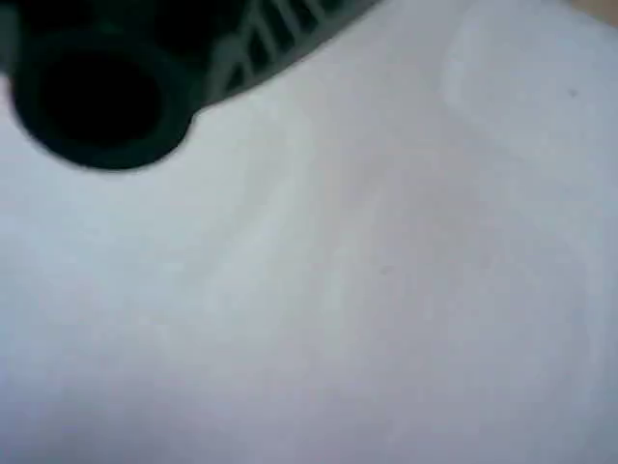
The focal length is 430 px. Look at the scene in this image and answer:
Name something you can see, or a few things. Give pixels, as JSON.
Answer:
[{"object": "sleeve", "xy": [96, 96]}]

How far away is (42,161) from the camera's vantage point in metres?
0.184
